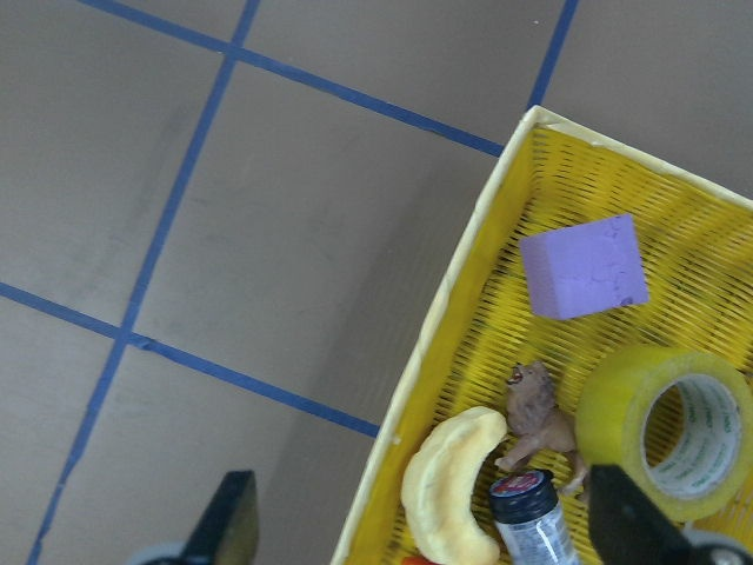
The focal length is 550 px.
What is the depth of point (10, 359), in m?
0.423
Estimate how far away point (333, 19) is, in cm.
42.4
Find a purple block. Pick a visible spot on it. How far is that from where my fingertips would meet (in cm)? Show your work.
Where the fingertips would meet: pixel (419, 481), depth: about 16.0 cm
Purple block: pixel (584, 270), depth: about 35.1 cm
Ahead = object depth - fingertip depth = 35.1 - 16.0 = 19.1 cm
Right of the fingertips: about 12.0 cm
Down from the fingertips: about -6.7 cm
Distance = sqrt(ahead^2 + right^2 + down^2) = sqrt(19.1^2 + 12.0^2 + (-6.7)^2) = 23.5 cm
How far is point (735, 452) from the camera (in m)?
0.363
